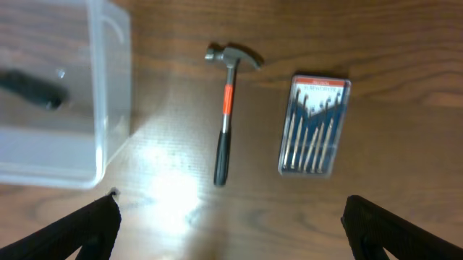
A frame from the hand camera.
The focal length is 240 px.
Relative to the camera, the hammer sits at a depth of 10.9 inches.
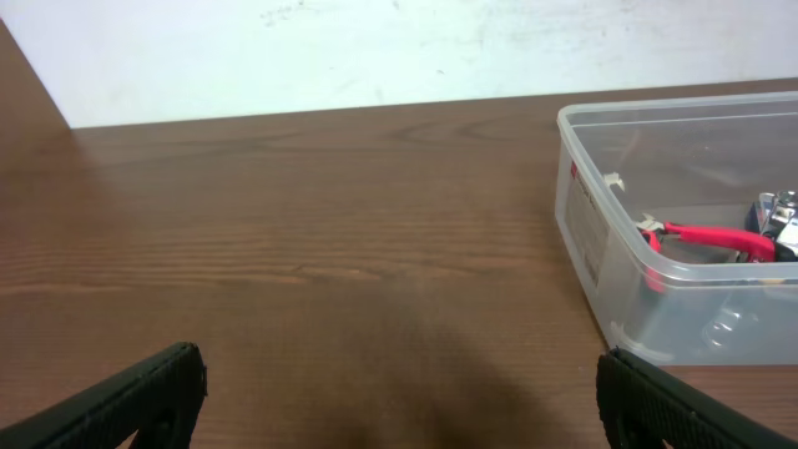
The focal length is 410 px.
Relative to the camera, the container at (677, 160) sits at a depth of 13.3 inches.
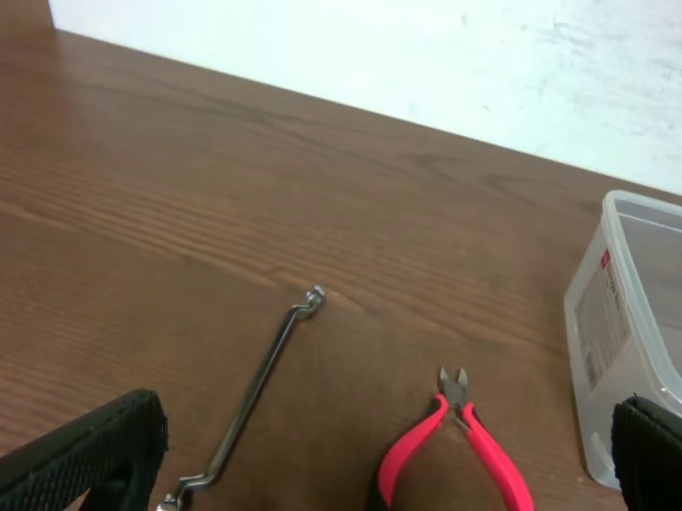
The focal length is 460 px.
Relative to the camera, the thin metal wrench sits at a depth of 12.4 inches.
